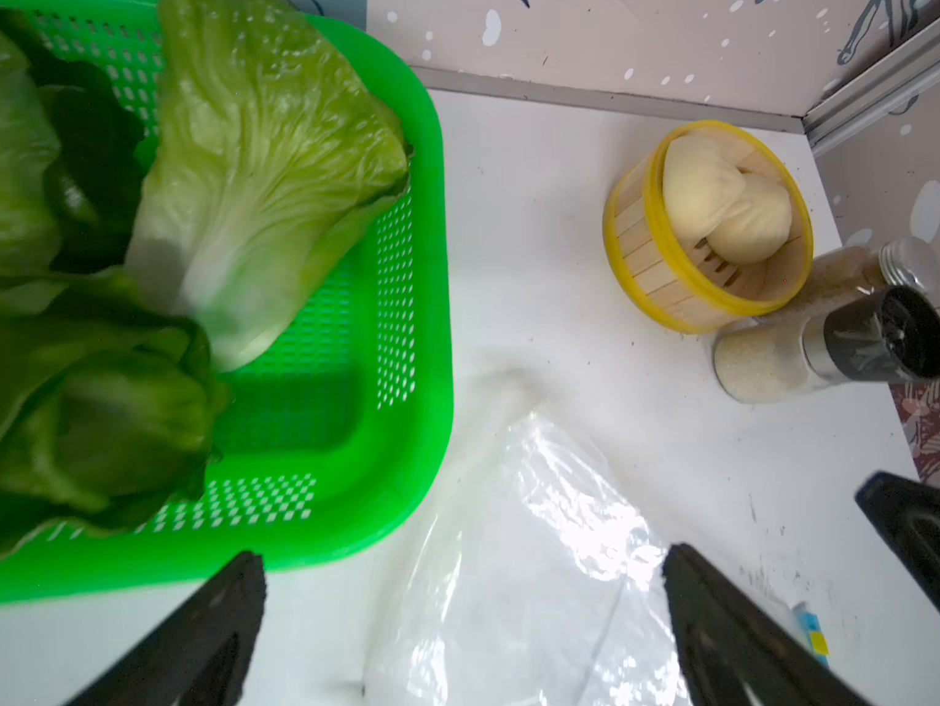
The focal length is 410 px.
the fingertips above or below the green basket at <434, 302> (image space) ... below
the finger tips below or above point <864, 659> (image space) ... above
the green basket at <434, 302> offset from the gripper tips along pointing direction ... 0.136 m
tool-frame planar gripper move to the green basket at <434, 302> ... left by 0.013 m / up by 0.003 m
